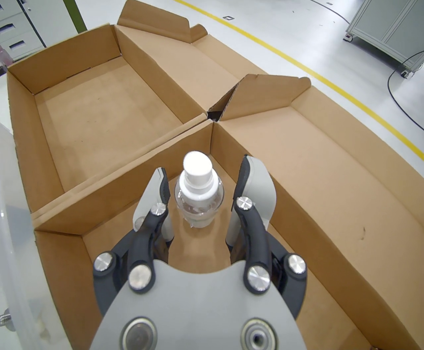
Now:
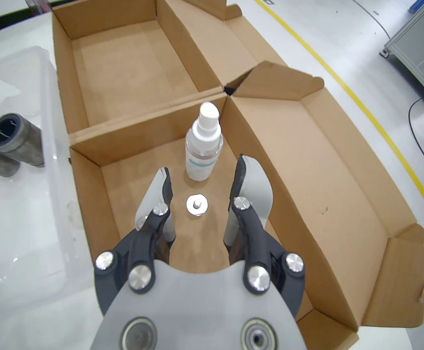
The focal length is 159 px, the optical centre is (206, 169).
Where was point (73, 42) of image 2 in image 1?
[36, 96]
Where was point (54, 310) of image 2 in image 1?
out of view
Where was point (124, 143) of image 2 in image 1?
[104, 203]
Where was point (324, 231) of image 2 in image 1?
[369, 260]
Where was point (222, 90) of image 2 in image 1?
[207, 117]
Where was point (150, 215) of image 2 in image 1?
on the gripper
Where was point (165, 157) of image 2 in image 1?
hidden
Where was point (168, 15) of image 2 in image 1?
[131, 48]
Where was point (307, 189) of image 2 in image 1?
[334, 210]
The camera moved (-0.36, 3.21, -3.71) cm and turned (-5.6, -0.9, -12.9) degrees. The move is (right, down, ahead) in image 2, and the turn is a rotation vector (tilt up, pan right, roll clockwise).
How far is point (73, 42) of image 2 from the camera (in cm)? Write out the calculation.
Same point in image 1: (36, 96)
Lens distortion: too large to triangulate
Estimated depth ≈ 32.1 cm
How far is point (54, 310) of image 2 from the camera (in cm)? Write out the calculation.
Same point in image 1: out of view, so can't triangulate
Estimated depth ≈ 17.9 cm
